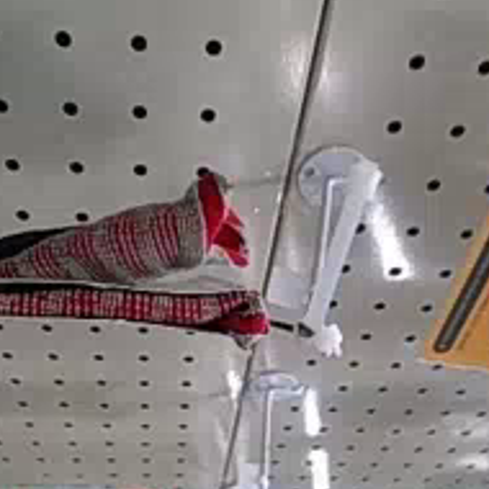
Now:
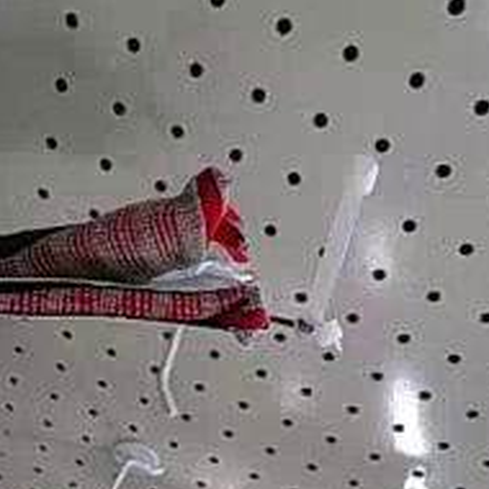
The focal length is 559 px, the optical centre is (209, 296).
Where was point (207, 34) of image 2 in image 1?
out of view
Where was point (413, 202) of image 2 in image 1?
out of view
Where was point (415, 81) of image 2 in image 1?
out of view
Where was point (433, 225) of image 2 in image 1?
out of view
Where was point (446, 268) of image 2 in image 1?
out of view
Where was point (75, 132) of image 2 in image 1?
out of view
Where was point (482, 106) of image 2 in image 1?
out of view
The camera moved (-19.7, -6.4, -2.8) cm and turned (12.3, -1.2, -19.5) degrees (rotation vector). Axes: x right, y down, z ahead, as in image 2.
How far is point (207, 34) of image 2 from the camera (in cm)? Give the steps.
In image 1: out of view, so can't triangulate
Depth ≈ 23.2 cm
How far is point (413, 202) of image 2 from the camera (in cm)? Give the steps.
In image 1: out of view, so can't triangulate
Depth ≈ 25.2 cm
